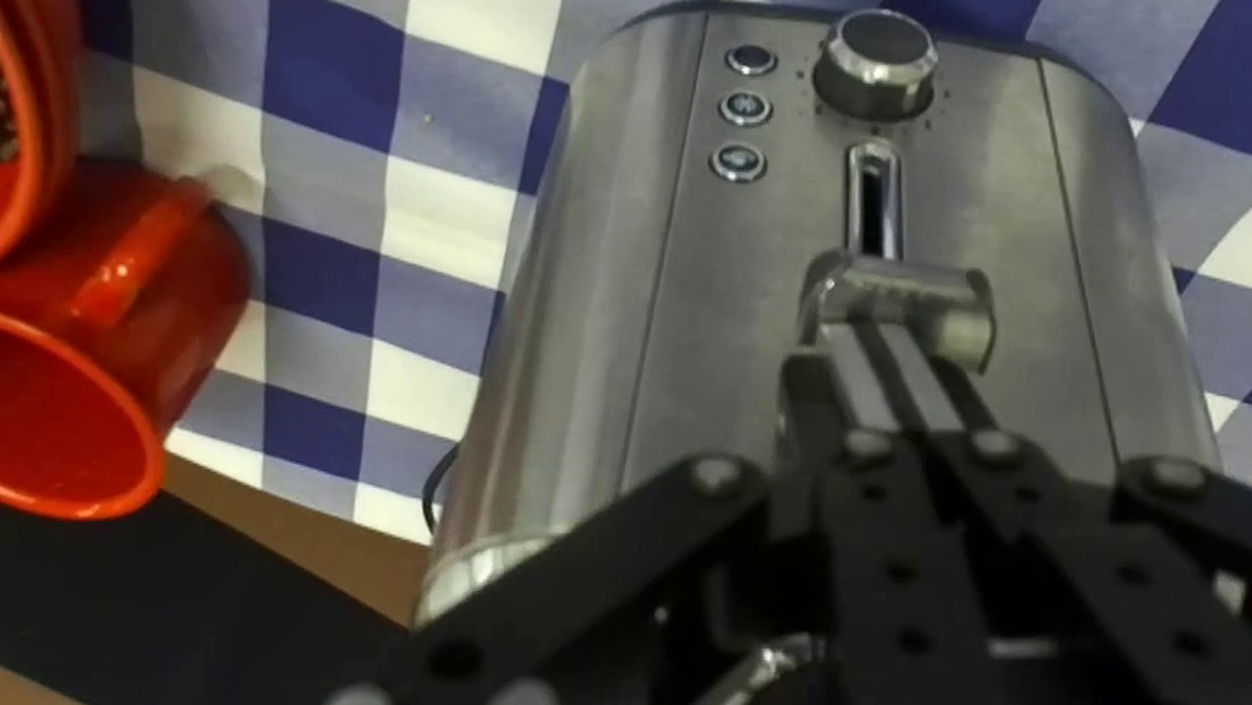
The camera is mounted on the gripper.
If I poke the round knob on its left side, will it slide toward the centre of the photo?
no
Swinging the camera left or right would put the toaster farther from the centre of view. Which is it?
left
